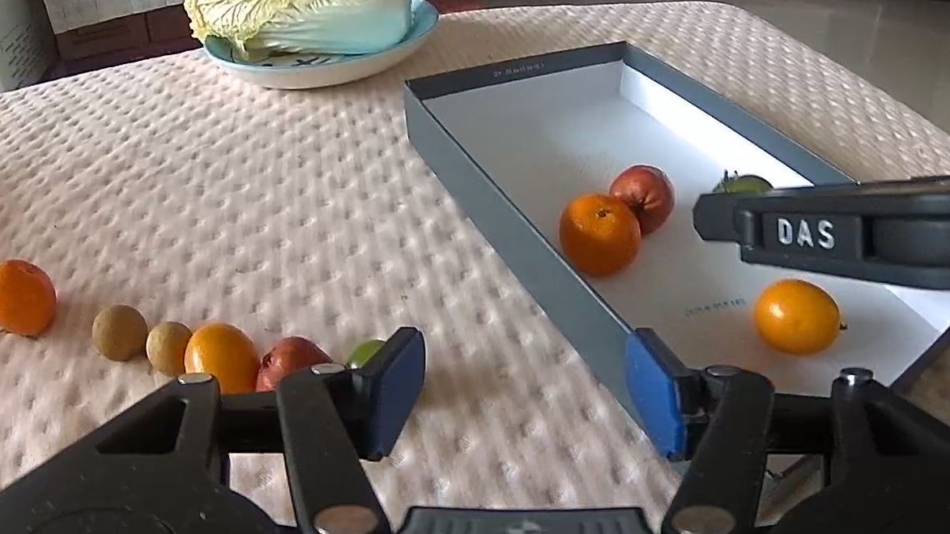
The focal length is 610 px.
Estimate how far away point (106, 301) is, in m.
0.248
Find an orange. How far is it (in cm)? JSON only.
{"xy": [598, 228], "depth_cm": 26.9}
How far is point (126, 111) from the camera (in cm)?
40.9
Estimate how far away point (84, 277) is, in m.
0.258
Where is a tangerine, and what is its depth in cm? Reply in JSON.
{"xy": [795, 315], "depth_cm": 23.0}
